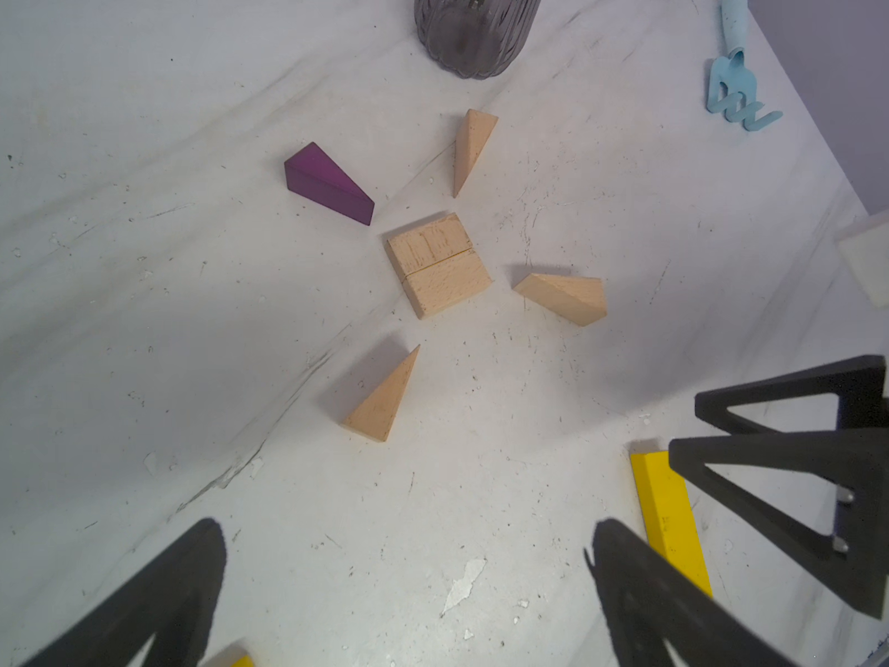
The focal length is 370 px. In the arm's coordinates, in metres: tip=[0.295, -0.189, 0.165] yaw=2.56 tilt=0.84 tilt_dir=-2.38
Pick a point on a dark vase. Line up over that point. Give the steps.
Dark vase: at (471, 33)
Spot straight below the gripper: (356, 502)
Error right in the image ≈ 0.079 m
Error up in the image ≈ 0.355 m
Image right, in the arm's axes = (cos(yaw), sin(yaw)) = (cos(2.56), sin(2.56)) = (-0.836, 0.549)
Image up, in the arm's axes = (-sin(yaw), cos(yaw)) = (-0.549, -0.836)
Move = error right * image right + error up * image up = 0.079 * (-0.836, 0.549) + 0.355 * (-0.549, -0.836) = (-0.261, -0.253) m
New position = tip + move = (0.295, -0.189) + (-0.261, -0.253) = (0.034, -0.442) m
Distance to move = sqrt((-0.261)^2 + (-0.253)^2) = 0.363 m
Lined up already (within 0.02 m)? 0.363 >= 0.02, so no
